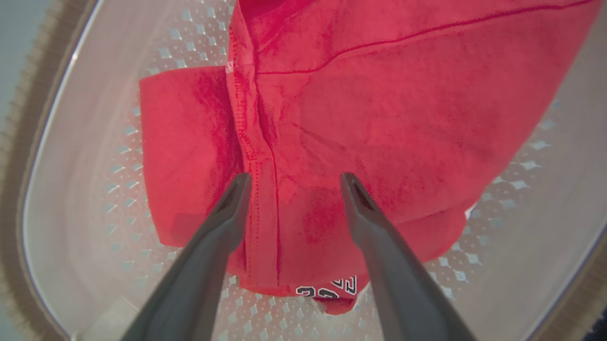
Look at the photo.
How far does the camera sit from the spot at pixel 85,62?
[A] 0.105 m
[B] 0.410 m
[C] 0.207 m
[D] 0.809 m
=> [A] 0.105 m
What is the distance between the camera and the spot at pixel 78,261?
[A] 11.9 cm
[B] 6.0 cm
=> [A] 11.9 cm
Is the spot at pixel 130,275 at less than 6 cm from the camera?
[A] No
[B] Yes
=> [A] No
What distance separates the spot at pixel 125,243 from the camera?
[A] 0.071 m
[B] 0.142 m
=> [B] 0.142 m
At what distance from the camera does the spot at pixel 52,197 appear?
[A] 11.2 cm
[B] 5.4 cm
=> [A] 11.2 cm
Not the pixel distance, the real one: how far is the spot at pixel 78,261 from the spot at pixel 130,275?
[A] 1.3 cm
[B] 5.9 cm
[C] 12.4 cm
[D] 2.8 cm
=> [D] 2.8 cm
